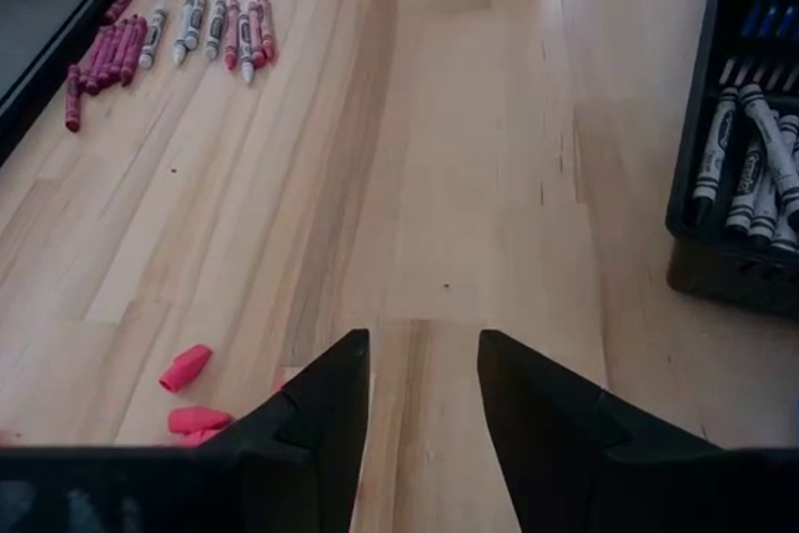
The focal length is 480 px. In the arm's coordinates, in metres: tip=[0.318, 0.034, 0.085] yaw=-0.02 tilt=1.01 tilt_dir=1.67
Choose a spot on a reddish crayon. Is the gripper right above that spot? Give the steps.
Reddish crayon: pixel (230, 39)
Going straight down, the gripper lands at: (460, 463)
Error right in the image ≈ -0.149 m
Error up in the image ≈ 0.317 m
Image right, in the arm's axes = (cos(yaw), sin(yaw)) = (cos(-0.02), sin(-0.02)) = (1.000, -0.020)
Image up, in the arm's axes = (-sin(yaw), cos(yaw)) = (0.020, 1.000)
Move = error right × image right + error up × image up = -0.149 × (1.000, -0.020) + 0.317 × (0.020, 1.000) = (-0.143, 0.320) m
Goal = tip + move = (0.318, 0.034) + (-0.143, 0.320) = (0.175, 0.354) m
Distance to move = √((-0.143)² + 0.320²) = 0.350 m
Lined up (within 0.02 m)? 0.350 ≥ 0.02, so no
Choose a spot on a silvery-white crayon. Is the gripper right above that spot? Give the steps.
Silvery-white crayon: pixel (792, 187)
Going straight down, the gripper lands at: (460, 463)
Error right in the image ≈ 0.147 m
Error up in the image ≈ 0.096 m
Image right, in the arm's axes = (cos(yaw), sin(yaw)) = (cos(-0.02), sin(-0.02)) = (1.000, -0.020)
Image up, in the arm's axes = (-sin(yaw), cos(yaw)) = (0.020, 1.000)
Move = error right × image right + error up × image up = 0.147 × (1.000, -0.020) + 0.096 × (0.020, 1.000) = (0.149, 0.093) m
Goal = tip + move = (0.318, 0.034) + (0.149, 0.093) = (0.467, 0.127) m
Distance to move = √(0.149² + 0.093²) = 0.176 m
Lined up (within 0.02 m)? 0.176 ≥ 0.02, so no
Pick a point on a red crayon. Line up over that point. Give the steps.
Red crayon: pixel (71, 104)
Going straight down, the gripper lands at: (460, 463)
Error right in the image ≈ -0.263 m
Error up in the image ≈ 0.261 m
Image right, in the arm's axes = (cos(yaw), sin(yaw)) = (cos(-0.02), sin(-0.02)) = (1.000, -0.020)
Image up, in the arm's axes = (-sin(yaw), cos(yaw)) = (0.020, 1.000)
Move = error right × image right + error up × image up = -0.263 × (1.000, -0.020) + 0.261 × (0.020, 1.000) = (-0.258, 0.266) m
Goal = tip + move = (0.318, 0.034) + (-0.258, 0.266) = (0.060, 0.300) m
Distance to move = √((-0.258)² + 0.266²) = 0.371 m
Lined up to begin with (within 0.02 m)? 0.371 ≥ 0.02, so no
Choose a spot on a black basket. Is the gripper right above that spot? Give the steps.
Black basket: pixel (773, 280)
Going straight down, the gripper lands at: (460, 463)
Error right in the image ≈ 0.112 m
Error up in the image ≈ 0.044 m
Image right, in the arm's axes = (cos(yaw), sin(yaw)) = (cos(-0.02), sin(-0.02)) = (1.000, -0.020)
Image up, in the arm's axes = (-sin(yaw), cos(yaw)) = (0.020, 1.000)
Move = error right × image right + error up × image up = 0.112 × (1.000, -0.020) + 0.044 × (0.020, 1.000) = (0.113, 0.042) m
Goal = tip + move = (0.318, 0.034) + (0.113, 0.042) = (0.431, 0.076) m
Distance to move = √(0.113² + 0.042²) = 0.121 m
Lined up (within 0.02 m)? 0.121 ≥ 0.02, so no
